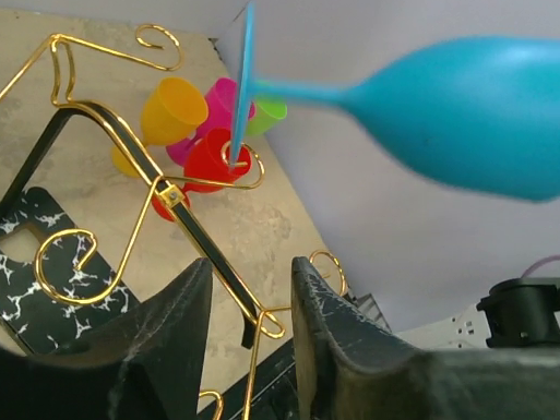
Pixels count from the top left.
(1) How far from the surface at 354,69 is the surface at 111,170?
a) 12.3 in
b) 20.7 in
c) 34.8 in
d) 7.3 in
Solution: b
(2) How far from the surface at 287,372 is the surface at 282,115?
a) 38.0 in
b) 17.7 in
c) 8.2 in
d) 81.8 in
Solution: b
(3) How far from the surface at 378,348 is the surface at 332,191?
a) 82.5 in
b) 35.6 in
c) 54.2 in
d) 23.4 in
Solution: b
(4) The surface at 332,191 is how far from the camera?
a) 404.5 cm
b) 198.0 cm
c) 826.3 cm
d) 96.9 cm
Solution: d
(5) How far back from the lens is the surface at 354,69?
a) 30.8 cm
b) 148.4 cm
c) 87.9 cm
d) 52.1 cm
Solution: c
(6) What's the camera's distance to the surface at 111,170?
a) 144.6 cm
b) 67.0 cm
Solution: b
